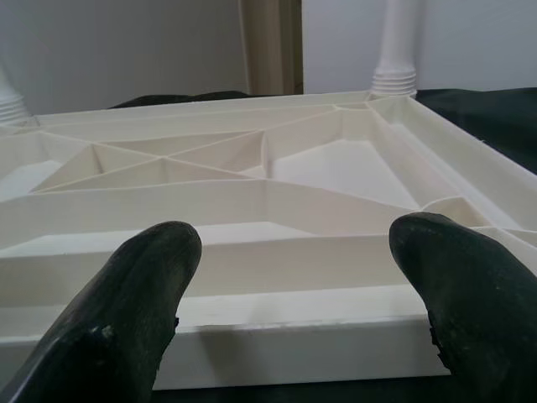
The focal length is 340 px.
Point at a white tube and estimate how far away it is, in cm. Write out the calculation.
Position in the image: (405, 14)
Edge pixels: (380, 46), (415, 48)
Size in pixels = sqrt((415 - 380)^2 + (48 - 46)^2) = 35 px
Real size: about 4.9 cm
Distance from the camera = focal length * real size / size in pixels = 340 * 4.9 / 35 = 47.6 cm
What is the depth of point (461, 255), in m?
0.069
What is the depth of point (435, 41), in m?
0.482
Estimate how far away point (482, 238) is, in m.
0.076
